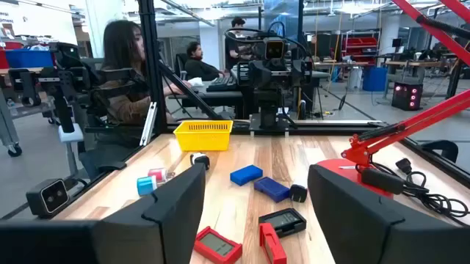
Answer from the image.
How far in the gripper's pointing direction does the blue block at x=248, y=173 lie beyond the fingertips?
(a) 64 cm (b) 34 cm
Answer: (b) 34 cm
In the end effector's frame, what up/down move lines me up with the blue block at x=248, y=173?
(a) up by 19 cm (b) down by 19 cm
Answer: (b) down by 19 cm
